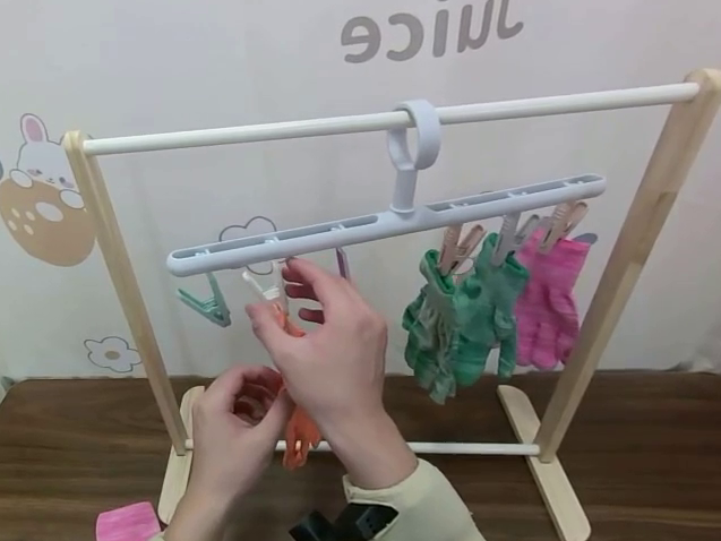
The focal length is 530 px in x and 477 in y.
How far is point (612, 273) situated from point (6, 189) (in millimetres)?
613

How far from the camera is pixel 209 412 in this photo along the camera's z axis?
1.326 ft

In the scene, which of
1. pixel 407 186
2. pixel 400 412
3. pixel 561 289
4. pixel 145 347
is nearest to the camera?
pixel 407 186

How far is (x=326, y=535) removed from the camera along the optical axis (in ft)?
1.161

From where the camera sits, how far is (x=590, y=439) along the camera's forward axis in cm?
69.2

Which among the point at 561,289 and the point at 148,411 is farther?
the point at 148,411

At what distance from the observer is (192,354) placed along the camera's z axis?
2.387 feet

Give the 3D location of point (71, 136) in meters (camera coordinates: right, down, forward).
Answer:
(-0.213, -0.113, 0.364)

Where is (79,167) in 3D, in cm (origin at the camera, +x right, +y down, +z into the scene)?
(-21.2, -8.9, 37.2)

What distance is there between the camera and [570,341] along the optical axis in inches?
23.02

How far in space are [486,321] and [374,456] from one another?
0.841ft

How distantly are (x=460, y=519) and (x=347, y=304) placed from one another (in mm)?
168

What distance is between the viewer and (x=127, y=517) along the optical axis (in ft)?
1.740

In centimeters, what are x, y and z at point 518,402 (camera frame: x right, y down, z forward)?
(19.1, 18.5, 72.0)

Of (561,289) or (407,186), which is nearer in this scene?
(407,186)

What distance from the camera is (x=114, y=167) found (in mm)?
562

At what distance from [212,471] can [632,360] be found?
0.653 metres

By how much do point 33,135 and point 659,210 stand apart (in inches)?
21.45

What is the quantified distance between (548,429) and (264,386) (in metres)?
0.344

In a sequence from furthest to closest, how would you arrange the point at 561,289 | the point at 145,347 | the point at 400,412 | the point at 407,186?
the point at 400,412 > the point at 561,289 > the point at 145,347 > the point at 407,186

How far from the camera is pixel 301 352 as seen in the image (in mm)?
360

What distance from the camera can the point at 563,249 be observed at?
0.548 metres

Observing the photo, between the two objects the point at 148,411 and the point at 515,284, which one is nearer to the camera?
the point at 515,284
